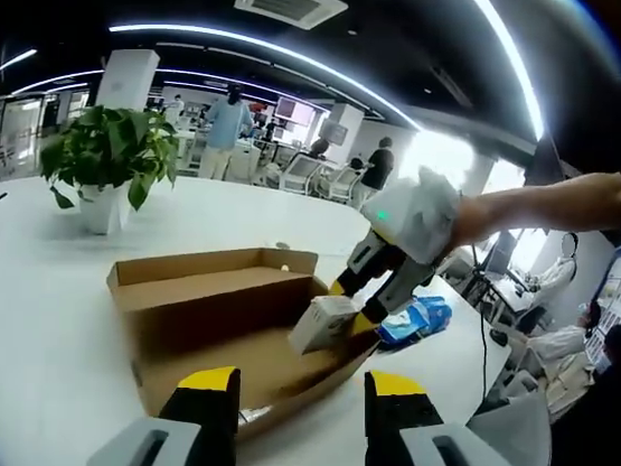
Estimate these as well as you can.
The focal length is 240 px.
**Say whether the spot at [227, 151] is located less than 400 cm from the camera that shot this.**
yes

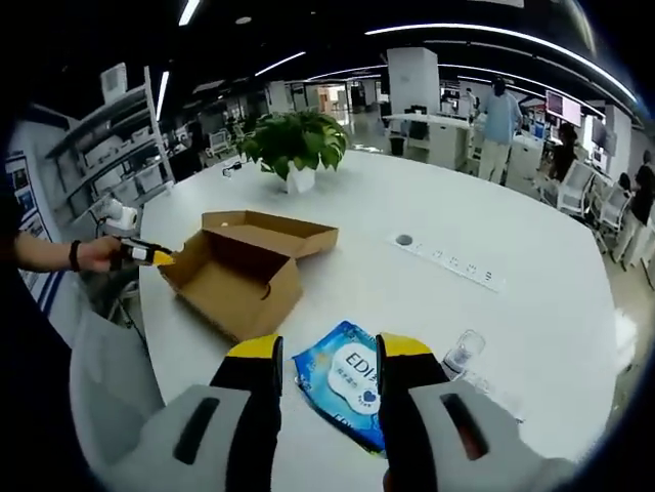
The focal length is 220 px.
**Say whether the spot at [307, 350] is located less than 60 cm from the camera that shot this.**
yes

